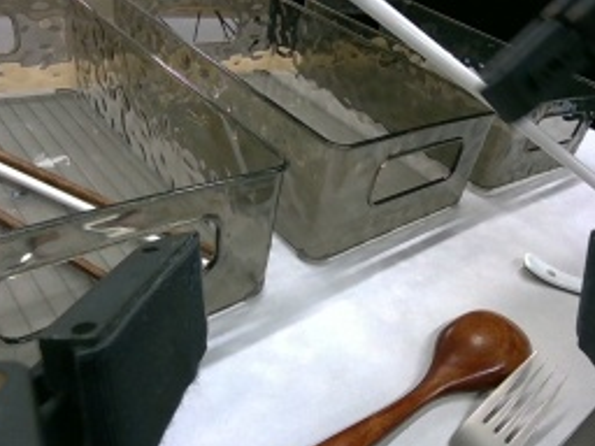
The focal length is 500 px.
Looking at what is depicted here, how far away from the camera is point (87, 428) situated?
2.56 inches

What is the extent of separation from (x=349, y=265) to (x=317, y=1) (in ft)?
1.103

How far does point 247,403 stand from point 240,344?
0.031 metres

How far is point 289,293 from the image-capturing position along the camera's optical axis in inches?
10.38

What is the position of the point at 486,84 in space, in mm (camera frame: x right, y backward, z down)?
(80, -203, -58)

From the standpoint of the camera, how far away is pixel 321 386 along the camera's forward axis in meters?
0.220

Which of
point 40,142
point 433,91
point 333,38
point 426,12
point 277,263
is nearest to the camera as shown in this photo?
point 277,263

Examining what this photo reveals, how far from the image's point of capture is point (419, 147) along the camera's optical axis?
11.02 inches

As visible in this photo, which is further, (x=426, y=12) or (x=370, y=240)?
(x=426, y=12)

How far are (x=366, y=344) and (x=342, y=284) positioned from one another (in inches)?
1.67

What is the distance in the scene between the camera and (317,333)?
9.62 inches

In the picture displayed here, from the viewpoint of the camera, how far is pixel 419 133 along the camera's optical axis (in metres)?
0.271

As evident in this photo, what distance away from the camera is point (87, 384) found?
63 mm

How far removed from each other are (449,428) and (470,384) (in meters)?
0.024

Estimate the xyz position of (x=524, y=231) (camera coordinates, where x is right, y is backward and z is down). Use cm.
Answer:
(16.5, -35.0, 0.6)

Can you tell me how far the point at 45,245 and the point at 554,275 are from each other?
0.918 ft

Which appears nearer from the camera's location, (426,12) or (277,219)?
(277,219)

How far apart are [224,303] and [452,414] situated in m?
0.116

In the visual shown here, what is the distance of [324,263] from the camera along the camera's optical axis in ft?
0.943

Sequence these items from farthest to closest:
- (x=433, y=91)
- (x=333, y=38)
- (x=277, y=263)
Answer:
(x=333, y=38), (x=433, y=91), (x=277, y=263)

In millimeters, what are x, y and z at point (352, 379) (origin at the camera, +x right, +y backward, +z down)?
(25, -224, 70)

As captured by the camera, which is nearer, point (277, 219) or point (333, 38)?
point (277, 219)

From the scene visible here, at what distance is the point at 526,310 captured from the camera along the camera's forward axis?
11.06 inches
